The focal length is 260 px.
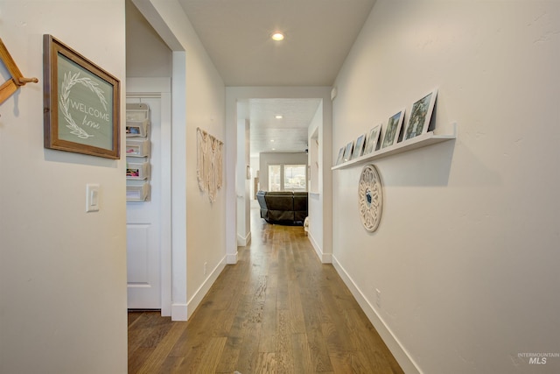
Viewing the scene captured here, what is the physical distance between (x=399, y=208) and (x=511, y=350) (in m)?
0.90

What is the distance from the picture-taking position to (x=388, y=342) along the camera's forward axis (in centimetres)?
181

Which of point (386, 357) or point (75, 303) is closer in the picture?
point (75, 303)

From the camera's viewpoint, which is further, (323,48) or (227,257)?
(227,257)

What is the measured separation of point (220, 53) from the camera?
2953 mm

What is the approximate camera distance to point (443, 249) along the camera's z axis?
1.23 metres

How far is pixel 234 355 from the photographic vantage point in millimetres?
1770

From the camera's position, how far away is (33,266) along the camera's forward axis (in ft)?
2.80

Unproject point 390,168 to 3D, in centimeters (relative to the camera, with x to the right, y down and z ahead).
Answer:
(76, -13, 180)

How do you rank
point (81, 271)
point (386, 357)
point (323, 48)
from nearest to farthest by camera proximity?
point (81, 271), point (386, 357), point (323, 48)

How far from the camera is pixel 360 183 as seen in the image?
7.98 feet

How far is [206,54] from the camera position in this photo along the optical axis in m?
2.89

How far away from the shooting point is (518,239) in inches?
33.2

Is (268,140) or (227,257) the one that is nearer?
(227,257)

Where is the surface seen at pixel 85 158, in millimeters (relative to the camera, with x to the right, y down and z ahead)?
(-790, -114, 1065)

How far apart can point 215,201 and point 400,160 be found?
7.33ft

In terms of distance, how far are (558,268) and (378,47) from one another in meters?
1.88

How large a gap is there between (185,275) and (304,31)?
248 cm

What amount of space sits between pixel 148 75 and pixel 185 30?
0.51 meters

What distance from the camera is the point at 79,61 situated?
101 centimetres

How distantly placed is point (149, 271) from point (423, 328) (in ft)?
7.24

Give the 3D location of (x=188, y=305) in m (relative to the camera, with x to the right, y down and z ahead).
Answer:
(-0.79, 1.03, 2.28)

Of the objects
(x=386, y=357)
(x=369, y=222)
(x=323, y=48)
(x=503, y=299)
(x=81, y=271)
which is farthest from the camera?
(x=323, y=48)
